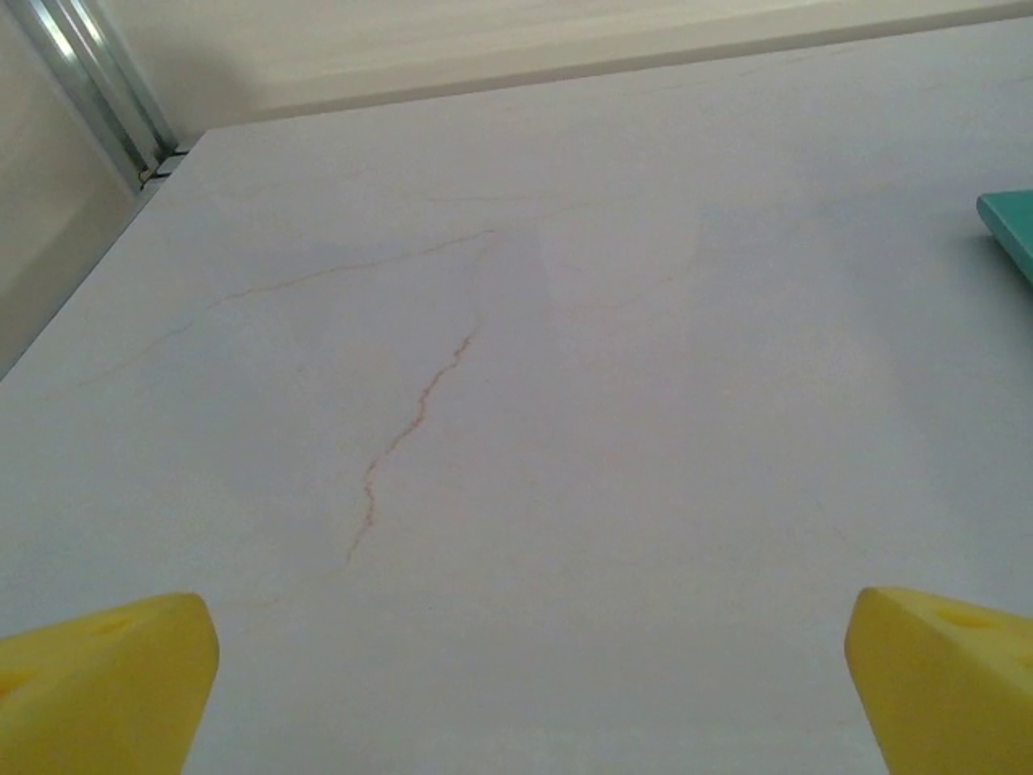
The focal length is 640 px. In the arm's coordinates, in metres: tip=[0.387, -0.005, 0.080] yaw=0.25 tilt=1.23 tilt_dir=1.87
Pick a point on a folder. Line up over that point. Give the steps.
Folder: at (1009, 226)
Where the gripper would land: (568, 751)
Error right in the image ≈ 0.156 m
Error up in the image ≈ 0.144 m
Image right, in the arm's axes = (cos(yaw), sin(yaw)) = (cos(0.25), sin(0.25)) = (0.969, 0.247)
Image up, in the arm's axes = (-sin(yaw), cos(yaw)) = (-0.247, 0.969)
Move = error right × image right + error up × image up = 0.156 × (0.969, 0.247) + 0.144 × (-0.247, 0.969) = (0.116, 0.178) m
Goal = tip + move = (0.387, -0.005) + (0.116, 0.178) = (0.503, 0.173) m
Length of the move = √(0.116² + 0.178²) = 0.212 m
Lined up before moving (within 0.02 m)? 0.212 ≥ 0.02, so no
